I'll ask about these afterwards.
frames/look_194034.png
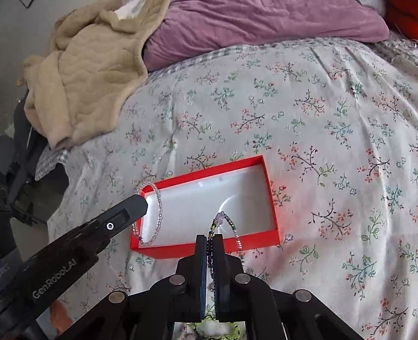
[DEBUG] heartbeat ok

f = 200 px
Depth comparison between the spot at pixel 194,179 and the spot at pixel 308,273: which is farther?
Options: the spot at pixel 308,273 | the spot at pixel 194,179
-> the spot at pixel 194,179
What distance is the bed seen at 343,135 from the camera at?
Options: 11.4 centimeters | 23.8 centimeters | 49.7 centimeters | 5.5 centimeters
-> 23.8 centimeters
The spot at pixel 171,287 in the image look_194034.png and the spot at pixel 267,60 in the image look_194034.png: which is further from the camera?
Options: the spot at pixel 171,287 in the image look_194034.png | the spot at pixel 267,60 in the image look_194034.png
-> the spot at pixel 267,60 in the image look_194034.png
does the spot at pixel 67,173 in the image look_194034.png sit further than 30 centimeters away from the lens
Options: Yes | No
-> Yes
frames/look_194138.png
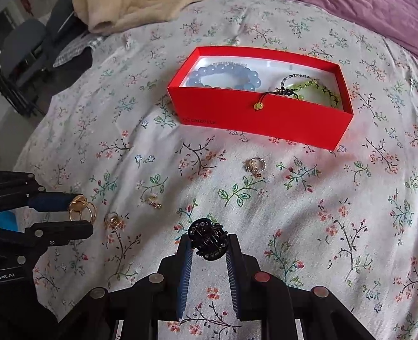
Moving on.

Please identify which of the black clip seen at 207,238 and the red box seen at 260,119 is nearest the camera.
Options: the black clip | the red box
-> the black clip
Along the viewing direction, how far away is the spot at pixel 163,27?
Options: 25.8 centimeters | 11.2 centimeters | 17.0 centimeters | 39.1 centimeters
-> 39.1 centimeters
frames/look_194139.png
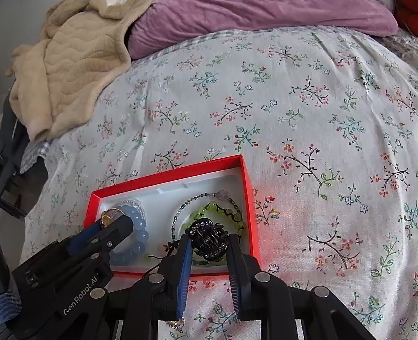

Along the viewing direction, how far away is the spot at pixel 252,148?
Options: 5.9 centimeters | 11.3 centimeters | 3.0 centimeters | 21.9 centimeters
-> 21.9 centimeters
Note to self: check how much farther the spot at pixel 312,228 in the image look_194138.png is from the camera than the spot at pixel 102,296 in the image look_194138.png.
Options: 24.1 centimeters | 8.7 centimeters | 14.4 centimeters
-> 8.7 centimeters
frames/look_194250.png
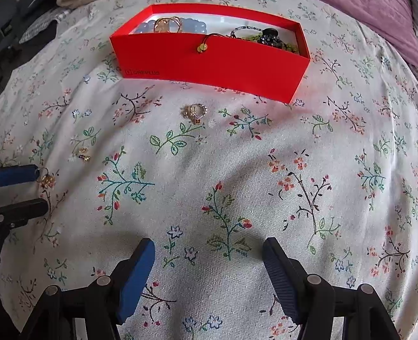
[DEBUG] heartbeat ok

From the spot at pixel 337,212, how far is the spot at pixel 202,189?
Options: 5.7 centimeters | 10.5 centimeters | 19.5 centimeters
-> 10.5 centimeters
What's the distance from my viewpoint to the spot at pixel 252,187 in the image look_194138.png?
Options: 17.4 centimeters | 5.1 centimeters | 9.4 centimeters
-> 17.4 centimeters
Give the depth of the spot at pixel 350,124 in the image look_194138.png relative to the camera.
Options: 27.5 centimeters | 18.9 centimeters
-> 18.9 centimeters
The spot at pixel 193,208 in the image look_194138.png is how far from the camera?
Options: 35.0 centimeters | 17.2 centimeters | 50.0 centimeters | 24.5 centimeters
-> 17.2 centimeters
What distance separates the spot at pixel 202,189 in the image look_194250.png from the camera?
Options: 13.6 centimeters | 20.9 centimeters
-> 13.6 centimeters
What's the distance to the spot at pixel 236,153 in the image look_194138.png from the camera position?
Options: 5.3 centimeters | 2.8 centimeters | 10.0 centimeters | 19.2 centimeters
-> 19.2 centimeters
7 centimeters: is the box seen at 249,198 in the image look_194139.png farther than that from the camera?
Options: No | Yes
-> Yes
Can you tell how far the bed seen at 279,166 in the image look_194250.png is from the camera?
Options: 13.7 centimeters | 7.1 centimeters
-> 13.7 centimeters
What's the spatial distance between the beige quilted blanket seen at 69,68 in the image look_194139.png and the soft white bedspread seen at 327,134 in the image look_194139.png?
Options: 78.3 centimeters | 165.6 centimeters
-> 78.3 centimeters
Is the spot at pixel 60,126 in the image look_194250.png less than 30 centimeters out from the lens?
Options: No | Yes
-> Yes
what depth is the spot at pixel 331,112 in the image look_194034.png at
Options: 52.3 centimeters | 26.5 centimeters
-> 26.5 centimeters
